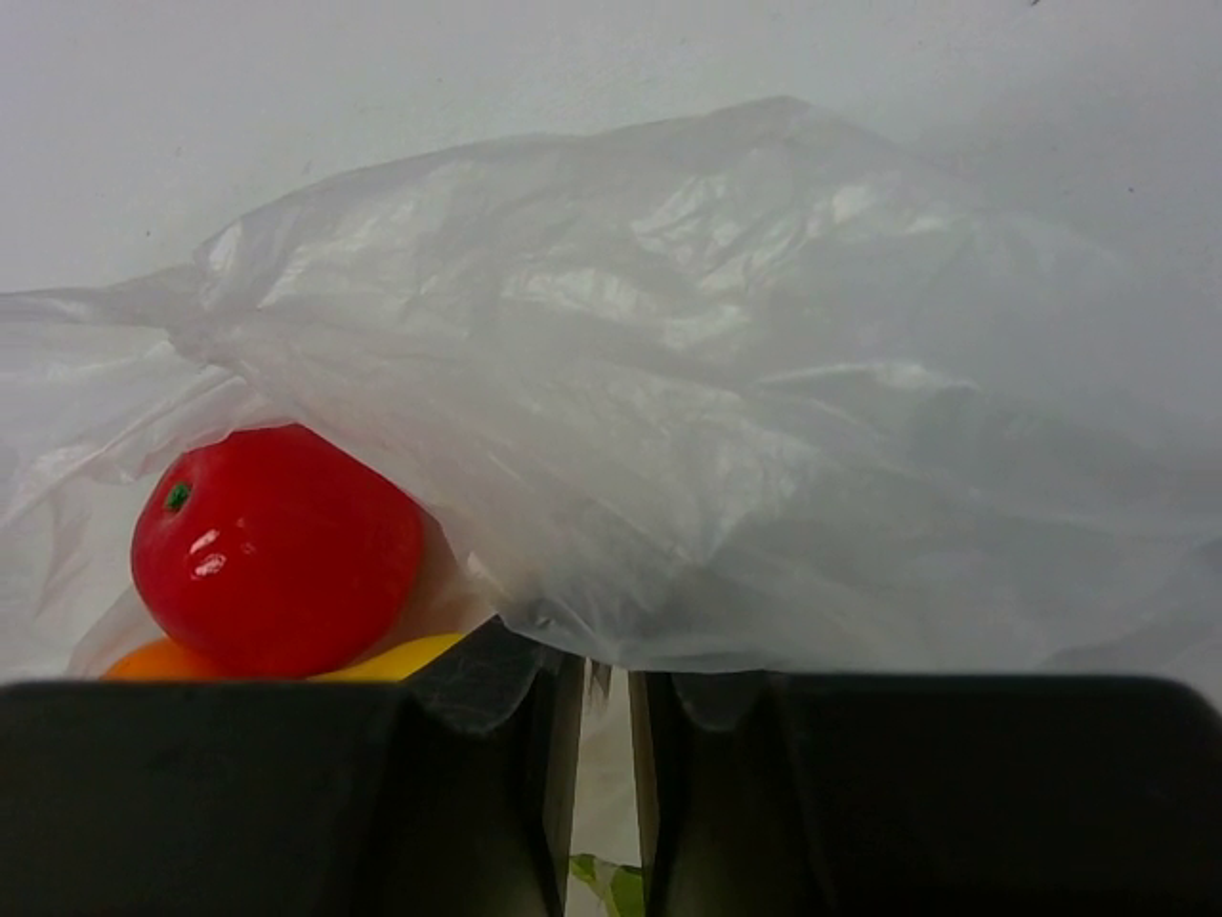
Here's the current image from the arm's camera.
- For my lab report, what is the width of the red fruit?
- Looks like 7.8 cm.
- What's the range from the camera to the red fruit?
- Roughly 19.9 cm from the viewpoint.
